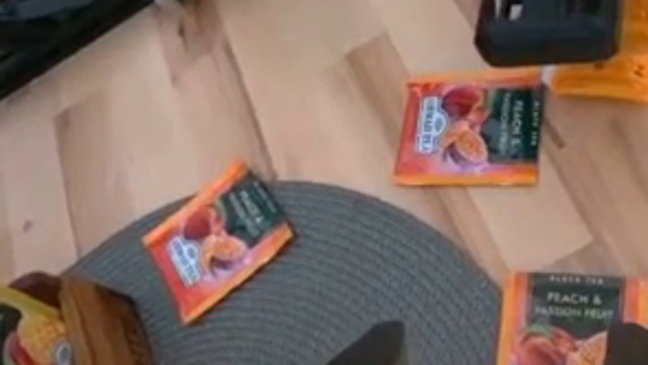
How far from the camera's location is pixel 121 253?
44.2 centimetres

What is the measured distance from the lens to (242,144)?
1.433 ft

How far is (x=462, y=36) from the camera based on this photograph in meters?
0.397

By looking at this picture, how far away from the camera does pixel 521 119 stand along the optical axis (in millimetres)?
355

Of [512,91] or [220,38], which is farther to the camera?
[220,38]

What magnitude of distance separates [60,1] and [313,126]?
217 millimetres

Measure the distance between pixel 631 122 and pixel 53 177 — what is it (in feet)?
1.198

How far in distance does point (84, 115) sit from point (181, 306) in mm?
176

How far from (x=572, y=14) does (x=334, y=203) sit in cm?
17.1

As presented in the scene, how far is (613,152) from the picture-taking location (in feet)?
1.076

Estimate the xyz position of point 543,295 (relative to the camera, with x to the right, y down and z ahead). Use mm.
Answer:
(100, 52, 311)

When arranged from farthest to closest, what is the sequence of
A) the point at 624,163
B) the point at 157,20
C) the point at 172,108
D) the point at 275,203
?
the point at 157,20 → the point at 172,108 → the point at 275,203 → the point at 624,163

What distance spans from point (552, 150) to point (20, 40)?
0.368 metres

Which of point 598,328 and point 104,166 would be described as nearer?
point 598,328

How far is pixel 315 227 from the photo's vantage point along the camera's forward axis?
1.274 ft

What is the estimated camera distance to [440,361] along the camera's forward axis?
325mm

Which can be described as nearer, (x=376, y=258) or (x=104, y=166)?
(x=376, y=258)

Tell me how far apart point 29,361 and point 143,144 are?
167 mm

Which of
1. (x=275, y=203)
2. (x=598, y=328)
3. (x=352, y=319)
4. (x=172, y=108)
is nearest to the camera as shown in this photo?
(x=598, y=328)

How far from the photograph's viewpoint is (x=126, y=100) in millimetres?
500

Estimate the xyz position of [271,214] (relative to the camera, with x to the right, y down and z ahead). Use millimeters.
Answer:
(-27, 18, 400)

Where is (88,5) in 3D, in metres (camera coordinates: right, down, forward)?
(-0.154, -0.118, 0.521)

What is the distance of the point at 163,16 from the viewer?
1.698 feet
